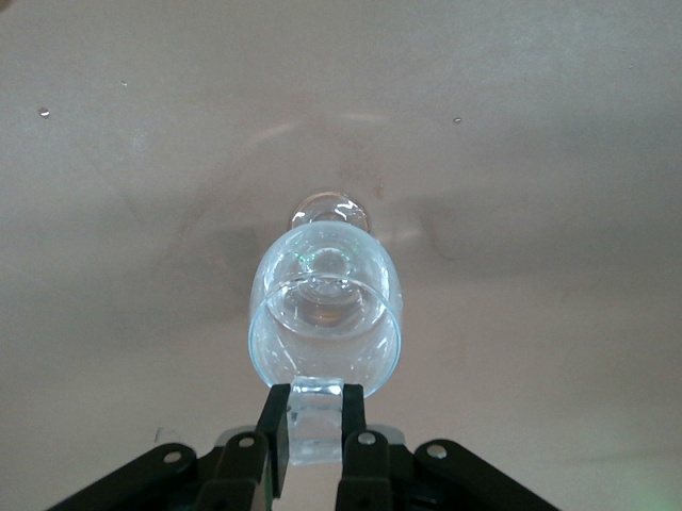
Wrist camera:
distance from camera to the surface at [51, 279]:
14.5 in
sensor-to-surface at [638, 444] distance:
17.1 in
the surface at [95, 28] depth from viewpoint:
12.2 in
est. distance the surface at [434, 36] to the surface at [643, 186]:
8.7 in
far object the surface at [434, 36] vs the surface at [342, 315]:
The surface at [434, 36]
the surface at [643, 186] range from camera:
13.9 in
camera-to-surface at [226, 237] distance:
14.2 in
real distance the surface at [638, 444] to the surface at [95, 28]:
25.1 in
